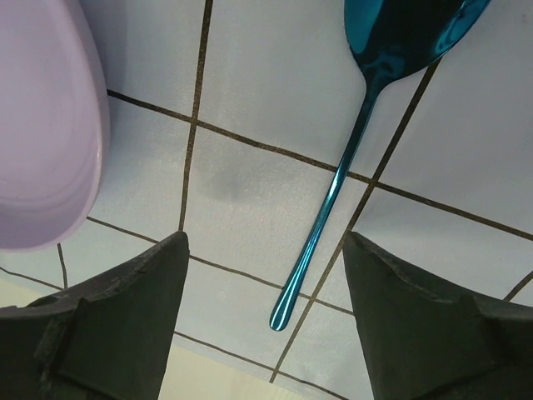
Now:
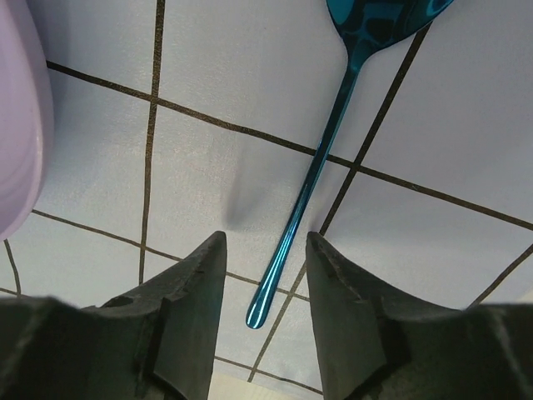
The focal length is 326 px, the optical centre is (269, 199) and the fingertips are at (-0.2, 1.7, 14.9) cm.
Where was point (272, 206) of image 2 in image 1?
[296, 216]
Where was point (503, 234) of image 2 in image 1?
[515, 248]
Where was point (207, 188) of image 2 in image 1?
[238, 199]
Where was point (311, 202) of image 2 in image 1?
[332, 213]
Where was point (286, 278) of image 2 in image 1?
[308, 284]
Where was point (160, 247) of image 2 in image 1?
[193, 251]
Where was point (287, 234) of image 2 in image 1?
[310, 242]
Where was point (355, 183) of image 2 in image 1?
[373, 197]
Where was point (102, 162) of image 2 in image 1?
[146, 174]
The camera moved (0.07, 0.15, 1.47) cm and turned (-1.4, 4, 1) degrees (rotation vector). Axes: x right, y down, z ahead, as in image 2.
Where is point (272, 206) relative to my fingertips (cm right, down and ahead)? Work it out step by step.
In image 1: (296, 216)
Lens distortion: small
Corrected for the turn = (296, 216) rotated by (1.4, -4, -1) degrees = (273, 208)
Parallax in y = 208 - 206 = 2 px, too small to triangulate
Depth ≈ 14.4 cm
Right of the camera = (x - centre x) · depth / focal length = (272 - 269) · 14.4 / 326 = 0.1 cm
Down from the camera = (y - centre y) · depth / focal length = (206 - 199) · 14.4 / 326 = 0.3 cm
From the fingertips = (right, down, depth) - fingertips = (0.1, 0.3, 14.4) - (-0.2, 1.7, 14.9) = (0.3, -1.4, -0.5) cm
Is that point where the fingertips would close? maybe
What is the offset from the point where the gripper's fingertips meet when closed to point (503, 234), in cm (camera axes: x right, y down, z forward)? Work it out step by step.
In image 1: (515, 248)
Lens distortion: small
Corrected for the turn = (515, 248) rotated by (1.4, -4, -1) degrees = (481, 234)
Parallax in x = 481 - 503 = -22 px
Pixels from centre = 481 - 269 = 212 px
Depth = (focal length · move right - pixels from centre · move ahead) / parallax = (326 · 0.07 - 212 · 1.47) / (-22) = (22.82 - 311.64) / (-22) = -288.82 / (-22) = 13.1 cm
Right of the camera = (x - centre x) · depth / focal length = (503 - 269) · 13.1 / 326 = 9.4 cm
Down from the camera = (y - centre y) · depth / focal length = (234 - 199) · 13.1 / 326 = 1.4 cm
From the fingertips = (right, down, depth) - fingertips = (9.4, 1.4, 13.1) - (-0.2, 1.7, 14.9) = (9.6, -0.3, -1.8) cm
Is that point where the fingertips would close? no
